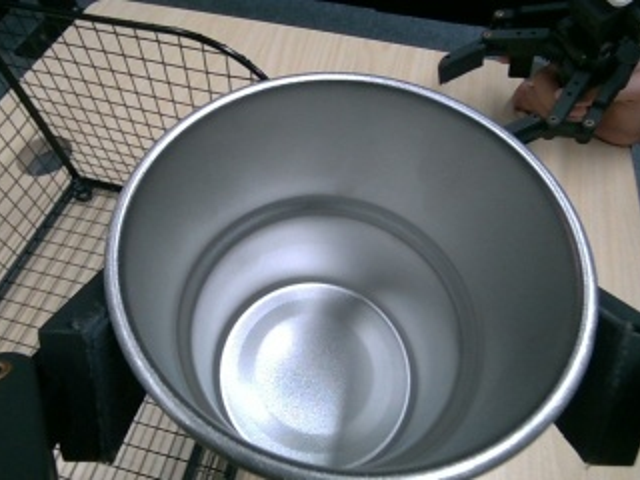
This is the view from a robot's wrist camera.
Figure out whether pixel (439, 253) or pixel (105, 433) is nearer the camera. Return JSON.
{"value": "pixel (105, 433)"}
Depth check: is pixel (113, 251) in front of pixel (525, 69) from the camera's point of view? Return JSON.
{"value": true}
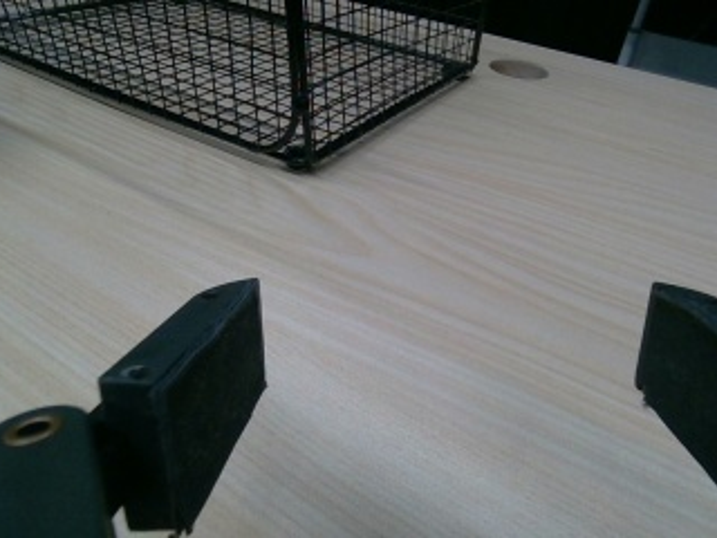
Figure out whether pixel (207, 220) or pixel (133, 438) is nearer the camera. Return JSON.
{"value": "pixel (133, 438)"}
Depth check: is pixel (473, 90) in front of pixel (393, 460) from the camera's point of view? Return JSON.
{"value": false}
